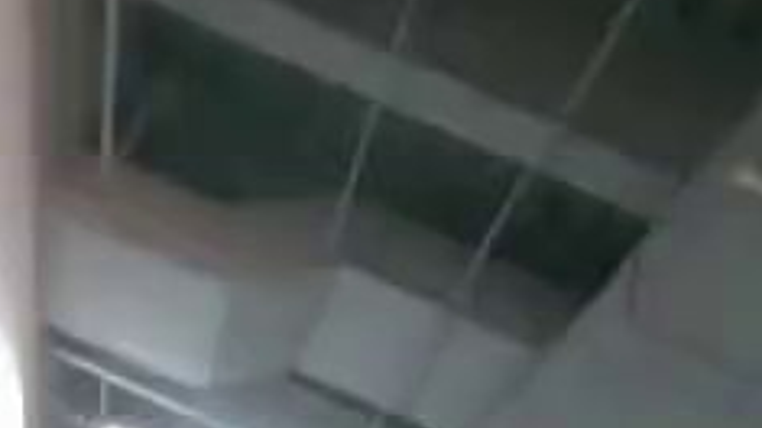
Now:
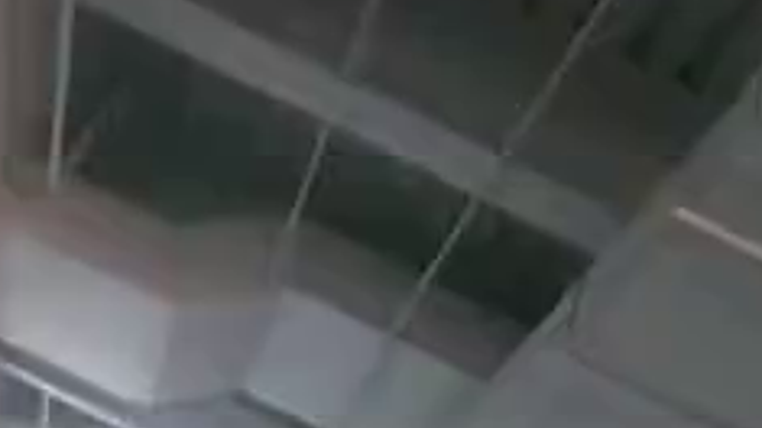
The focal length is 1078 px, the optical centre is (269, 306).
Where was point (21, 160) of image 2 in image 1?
[72, 150]
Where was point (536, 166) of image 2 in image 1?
[591, 135]
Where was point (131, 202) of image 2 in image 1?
[182, 187]
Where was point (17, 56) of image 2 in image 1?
[65, 48]
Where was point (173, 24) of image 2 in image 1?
[219, 8]
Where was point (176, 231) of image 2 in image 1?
[228, 214]
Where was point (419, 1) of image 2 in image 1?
out of view
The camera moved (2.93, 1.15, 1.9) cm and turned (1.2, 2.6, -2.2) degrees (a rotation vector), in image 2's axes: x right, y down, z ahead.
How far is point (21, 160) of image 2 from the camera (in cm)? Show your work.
Same point in image 1: (72, 150)
Lens distortion: small
Without the rotation = (72, 150) rotated by (-1.2, -2.6, 2.2) degrees = (27, 163)
Parallax in x = 27 − 21 = 6 px, too small to triangulate
Depth by eye ≈ 546.5 cm
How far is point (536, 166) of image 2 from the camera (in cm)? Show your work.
Same point in image 1: (591, 135)
Lens distortion: small
Without the rotation = (591, 135) rotated by (-1.2, -2.6, 2.2) degrees = (543, 171)
Parallax in x = 543 − 536 = 7 px, too small to triangulate
Depth by eye ≈ 361.5 cm
